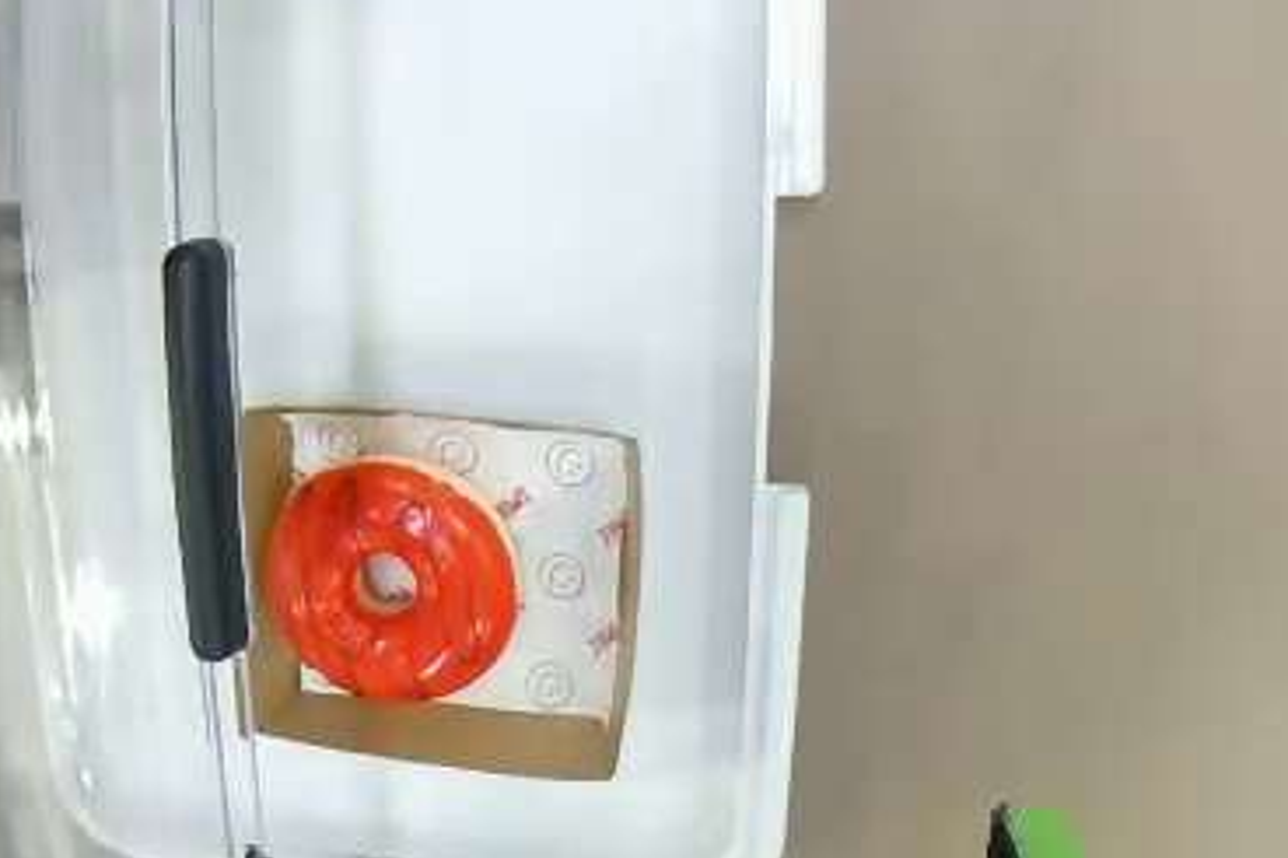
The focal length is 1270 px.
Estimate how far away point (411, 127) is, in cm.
43.4
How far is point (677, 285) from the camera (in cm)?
43.2
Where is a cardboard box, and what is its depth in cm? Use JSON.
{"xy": [474, 737], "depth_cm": 47.4}
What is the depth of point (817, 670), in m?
0.467
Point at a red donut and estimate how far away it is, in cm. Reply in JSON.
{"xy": [428, 646], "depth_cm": 45.0}
